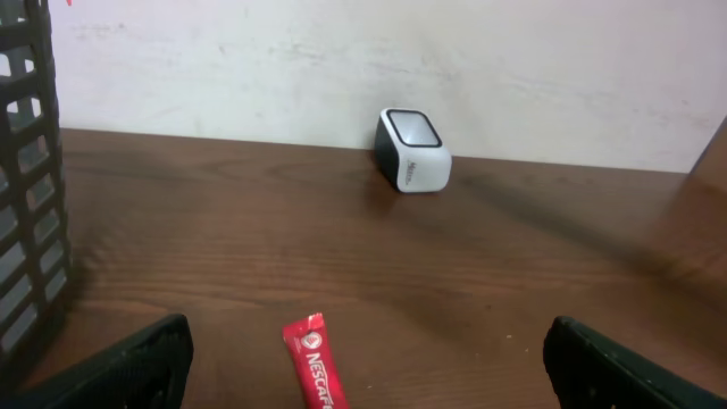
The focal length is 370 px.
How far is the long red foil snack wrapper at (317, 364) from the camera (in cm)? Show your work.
Real span ≈ 2.7 cm
Opposite edges: (296, 371), (332, 360)
Apparent span = √((332 - 296)² + (371 - 360)²) = 38 px
Depth = focal length × real span / apparent span = 370 × 2.7 / 38 = 26.3 cm
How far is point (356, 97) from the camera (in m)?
0.60
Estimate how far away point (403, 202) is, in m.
0.51
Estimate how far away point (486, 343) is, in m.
0.33
